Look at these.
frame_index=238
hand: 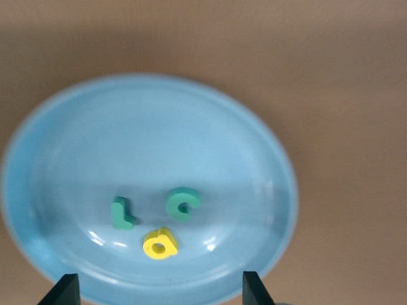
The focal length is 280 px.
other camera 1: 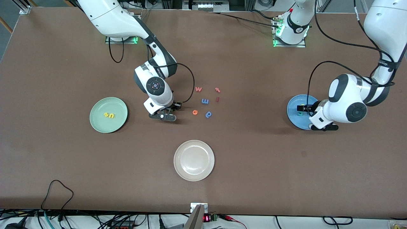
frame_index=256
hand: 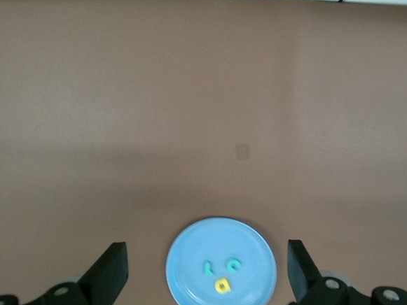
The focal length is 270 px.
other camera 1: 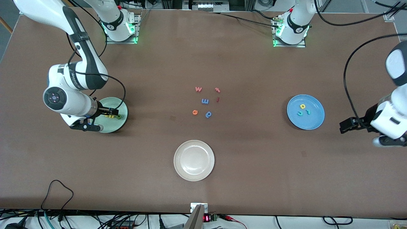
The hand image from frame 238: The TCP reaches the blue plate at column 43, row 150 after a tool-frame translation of 8 centimetres to the left, 8 centimetres up and 2 centimetres forward.
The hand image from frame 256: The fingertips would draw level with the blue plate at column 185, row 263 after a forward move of 33 centimetres.
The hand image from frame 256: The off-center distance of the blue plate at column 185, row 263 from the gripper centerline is 7 centimetres to the left.
